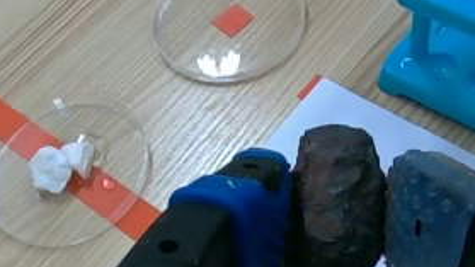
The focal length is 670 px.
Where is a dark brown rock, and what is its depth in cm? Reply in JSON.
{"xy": [337, 196], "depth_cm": 14.4}
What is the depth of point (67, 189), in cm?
35.7
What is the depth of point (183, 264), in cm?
9.9
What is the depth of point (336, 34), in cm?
39.0
